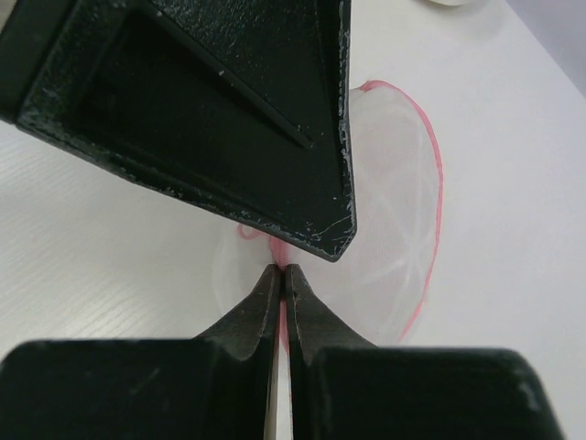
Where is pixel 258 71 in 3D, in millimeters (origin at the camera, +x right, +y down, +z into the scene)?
(-7, -32, 77)

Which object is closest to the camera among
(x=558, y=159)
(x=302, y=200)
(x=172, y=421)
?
(x=172, y=421)

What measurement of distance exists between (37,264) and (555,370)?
17.81 inches

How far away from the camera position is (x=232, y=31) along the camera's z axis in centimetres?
7.1

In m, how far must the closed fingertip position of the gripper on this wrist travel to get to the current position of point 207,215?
0.14

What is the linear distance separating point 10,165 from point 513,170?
1.553ft

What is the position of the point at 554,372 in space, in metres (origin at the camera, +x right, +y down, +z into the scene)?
(0.257, 0.147, 0.348)

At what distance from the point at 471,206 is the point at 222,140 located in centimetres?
35.1

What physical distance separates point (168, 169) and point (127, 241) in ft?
0.62

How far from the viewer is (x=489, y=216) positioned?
37.4cm

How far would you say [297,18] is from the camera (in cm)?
7.7

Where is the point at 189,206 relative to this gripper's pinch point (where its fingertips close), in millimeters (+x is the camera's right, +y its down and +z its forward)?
(-73, -32, 117)

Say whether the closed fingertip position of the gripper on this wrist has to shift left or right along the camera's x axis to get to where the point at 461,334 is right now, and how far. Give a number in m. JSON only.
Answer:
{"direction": "right", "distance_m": 0.155}

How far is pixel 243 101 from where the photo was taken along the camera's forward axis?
0.08 meters

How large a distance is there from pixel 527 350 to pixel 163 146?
1.297 ft

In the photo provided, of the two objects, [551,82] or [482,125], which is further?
[551,82]

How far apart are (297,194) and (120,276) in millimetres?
188

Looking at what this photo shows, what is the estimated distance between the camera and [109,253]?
0.780 feet

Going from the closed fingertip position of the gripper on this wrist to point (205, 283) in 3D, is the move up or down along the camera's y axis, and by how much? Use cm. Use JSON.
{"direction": "down", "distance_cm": 2.3}

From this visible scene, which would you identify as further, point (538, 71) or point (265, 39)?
point (538, 71)

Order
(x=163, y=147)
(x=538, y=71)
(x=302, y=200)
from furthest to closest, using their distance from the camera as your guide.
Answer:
(x=538, y=71) > (x=302, y=200) > (x=163, y=147)

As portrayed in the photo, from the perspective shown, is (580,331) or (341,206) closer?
(341,206)

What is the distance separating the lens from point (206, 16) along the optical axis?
6.8cm

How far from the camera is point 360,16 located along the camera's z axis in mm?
388

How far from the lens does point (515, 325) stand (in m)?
0.35

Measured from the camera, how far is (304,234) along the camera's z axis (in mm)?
100

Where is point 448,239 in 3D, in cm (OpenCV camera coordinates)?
(15.0, 1.6, 34.6)
